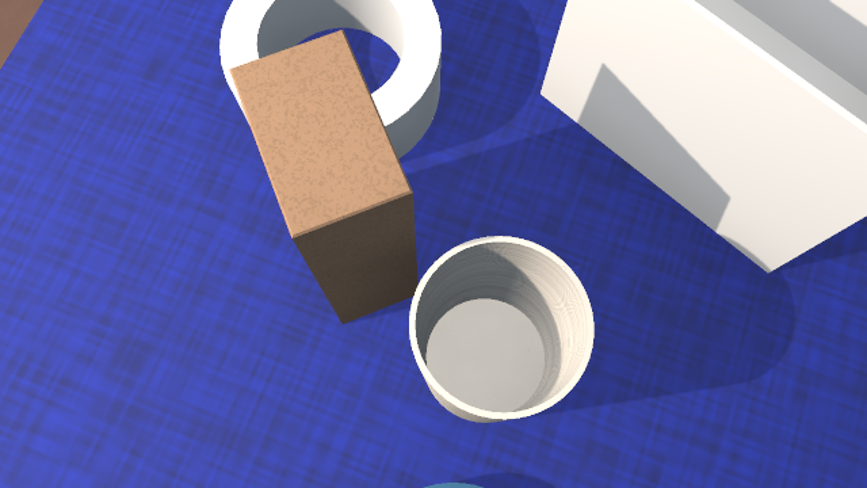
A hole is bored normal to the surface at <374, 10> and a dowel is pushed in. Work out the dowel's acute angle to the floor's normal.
around 90°
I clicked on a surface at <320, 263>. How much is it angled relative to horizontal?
around 90°
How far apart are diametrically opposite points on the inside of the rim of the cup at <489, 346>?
around 6.8 cm
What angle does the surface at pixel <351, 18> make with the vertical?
around 0°
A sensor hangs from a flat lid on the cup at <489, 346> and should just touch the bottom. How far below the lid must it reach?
around 8.8 cm
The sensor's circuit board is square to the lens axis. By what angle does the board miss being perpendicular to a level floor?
around 73°
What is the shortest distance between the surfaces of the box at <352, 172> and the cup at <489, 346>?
around 1.1 cm
